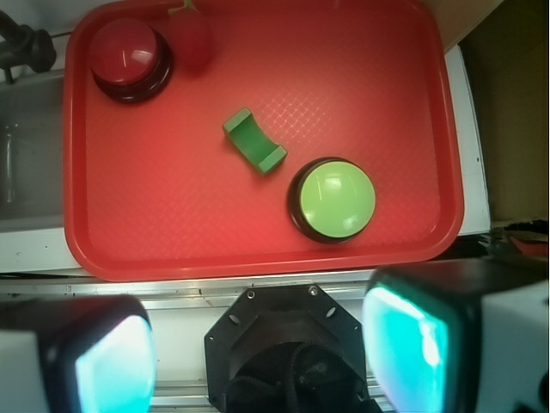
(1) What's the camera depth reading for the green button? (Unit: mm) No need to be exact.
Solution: ~273mm
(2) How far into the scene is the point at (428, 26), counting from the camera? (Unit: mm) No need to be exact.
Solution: ~302mm
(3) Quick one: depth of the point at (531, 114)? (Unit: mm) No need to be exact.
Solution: ~258mm
